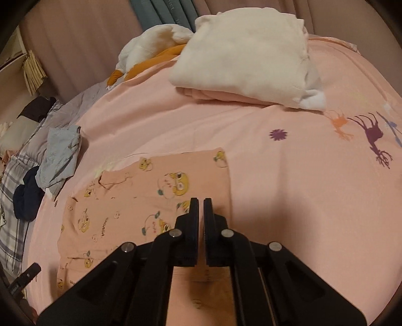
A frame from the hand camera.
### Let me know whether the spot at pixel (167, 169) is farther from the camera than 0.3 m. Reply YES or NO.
NO

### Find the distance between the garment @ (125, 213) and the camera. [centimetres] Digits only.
19.7

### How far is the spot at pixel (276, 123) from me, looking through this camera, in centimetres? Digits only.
20.8

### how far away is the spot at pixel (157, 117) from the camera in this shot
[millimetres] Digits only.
347

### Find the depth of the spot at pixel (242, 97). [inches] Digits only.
9.8

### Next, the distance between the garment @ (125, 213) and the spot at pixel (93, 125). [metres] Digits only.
0.350

